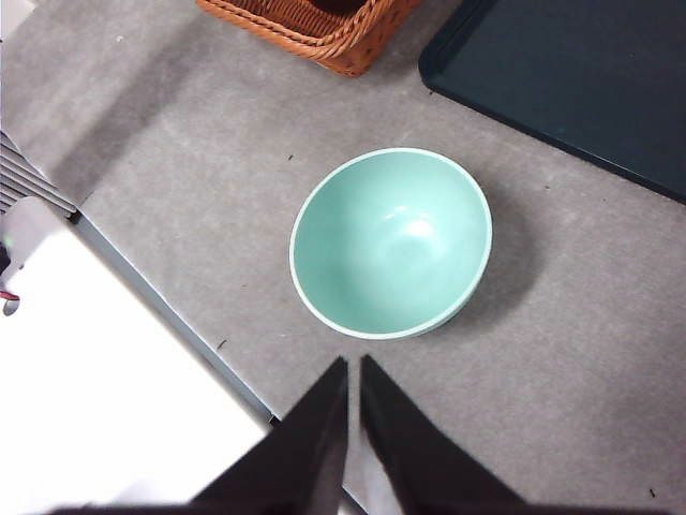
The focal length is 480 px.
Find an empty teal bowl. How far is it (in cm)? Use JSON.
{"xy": [391, 243], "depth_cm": 33.5}
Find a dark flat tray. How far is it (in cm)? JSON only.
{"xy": [578, 76], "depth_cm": 33.4}
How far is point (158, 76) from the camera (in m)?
0.488
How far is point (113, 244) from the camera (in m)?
0.423
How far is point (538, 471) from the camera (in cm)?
25.9
